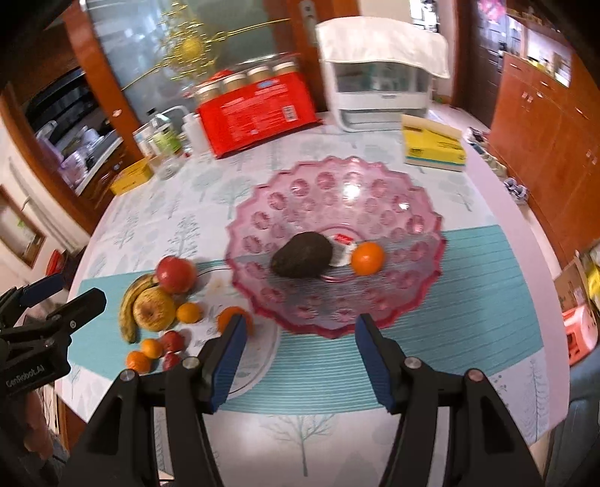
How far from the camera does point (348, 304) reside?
0.253 meters

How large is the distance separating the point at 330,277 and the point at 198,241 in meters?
0.253

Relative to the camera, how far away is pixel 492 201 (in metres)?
0.323

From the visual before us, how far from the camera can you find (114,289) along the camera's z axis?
378 millimetres

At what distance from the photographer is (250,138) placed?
50.8cm

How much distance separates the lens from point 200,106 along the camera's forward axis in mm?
433

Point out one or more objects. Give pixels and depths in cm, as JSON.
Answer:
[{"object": "bowl", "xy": [394, 304], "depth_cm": 21.7}]

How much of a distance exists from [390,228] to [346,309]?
0.142 metres

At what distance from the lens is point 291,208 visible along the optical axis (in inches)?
13.86

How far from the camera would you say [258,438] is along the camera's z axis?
8.28 inches

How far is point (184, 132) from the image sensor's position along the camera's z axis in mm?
585

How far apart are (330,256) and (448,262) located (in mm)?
178

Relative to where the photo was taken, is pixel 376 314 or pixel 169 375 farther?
pixel 376 314

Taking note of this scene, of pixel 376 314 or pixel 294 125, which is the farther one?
pixel 294 125

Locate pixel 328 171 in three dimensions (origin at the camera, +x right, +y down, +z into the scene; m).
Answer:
(0.044, -0.139, 0.350)

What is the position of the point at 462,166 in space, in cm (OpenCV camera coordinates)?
(33.6, -19.0, 36.2)

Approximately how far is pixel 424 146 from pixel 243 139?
0.418m

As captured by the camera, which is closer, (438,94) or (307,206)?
(307,206)
